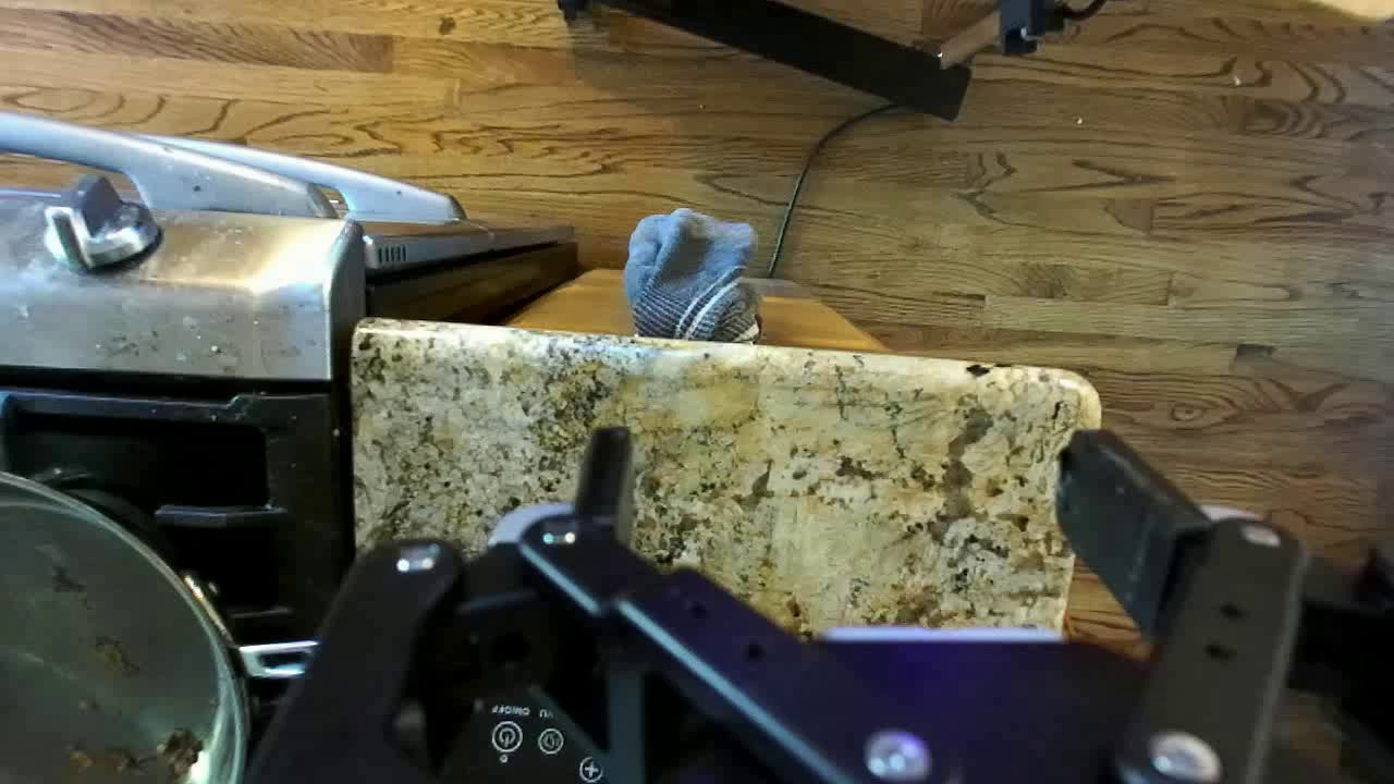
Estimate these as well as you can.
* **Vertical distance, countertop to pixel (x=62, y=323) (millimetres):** 16
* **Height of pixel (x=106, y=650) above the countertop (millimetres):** 31
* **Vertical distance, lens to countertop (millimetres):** 438
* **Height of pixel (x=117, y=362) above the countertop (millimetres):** 15
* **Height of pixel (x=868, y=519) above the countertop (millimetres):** 0
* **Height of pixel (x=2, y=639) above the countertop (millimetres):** 29
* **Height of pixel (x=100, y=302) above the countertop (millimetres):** 15
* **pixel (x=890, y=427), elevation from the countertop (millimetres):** 0
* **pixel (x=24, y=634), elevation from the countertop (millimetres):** 29
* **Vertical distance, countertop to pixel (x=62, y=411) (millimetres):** 20
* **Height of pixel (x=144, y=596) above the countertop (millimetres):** 39
